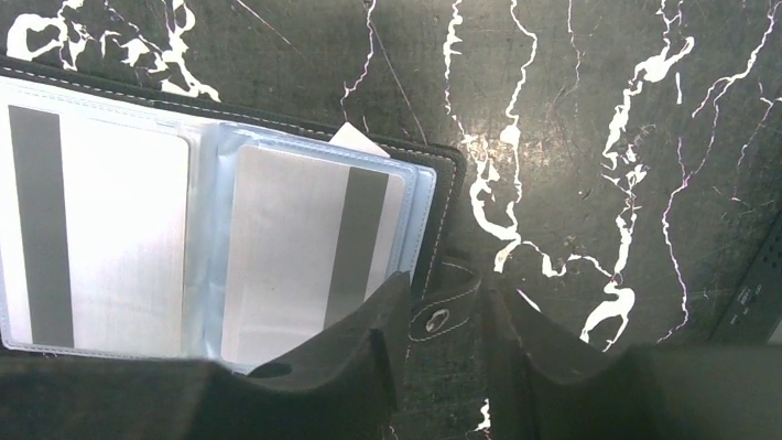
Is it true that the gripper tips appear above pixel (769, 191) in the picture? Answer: Nope.
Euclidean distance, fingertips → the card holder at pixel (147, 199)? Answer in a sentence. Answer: The card holder at pixel (147, 199) lies roughly 9.8cm from the fingertips.
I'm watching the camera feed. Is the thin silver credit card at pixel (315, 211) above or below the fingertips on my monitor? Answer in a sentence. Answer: In the picture, the thin silver credit card at pixel (315, 211) is above the fingertips.
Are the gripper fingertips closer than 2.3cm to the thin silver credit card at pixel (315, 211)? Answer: Nope.
